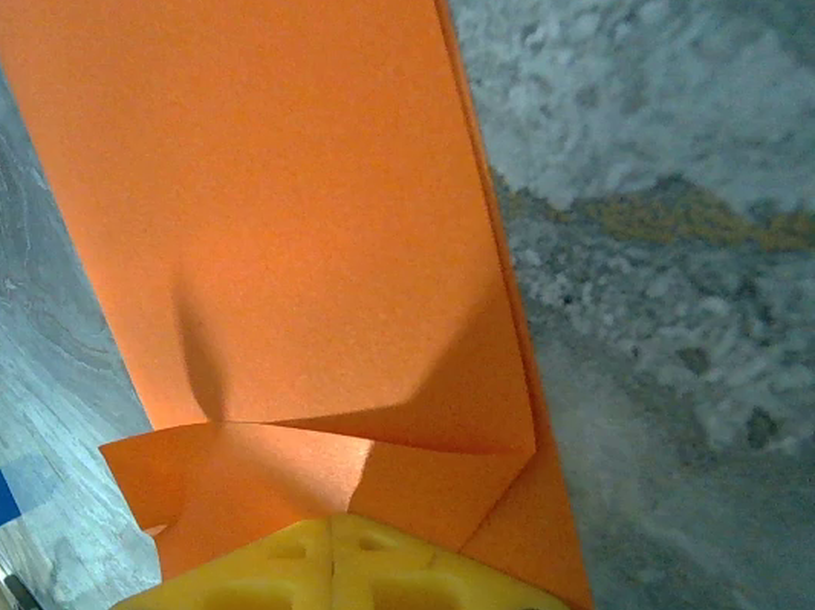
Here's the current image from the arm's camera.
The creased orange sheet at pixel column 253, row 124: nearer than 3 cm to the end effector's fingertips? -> No.
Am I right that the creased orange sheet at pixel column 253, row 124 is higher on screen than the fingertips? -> Yes.
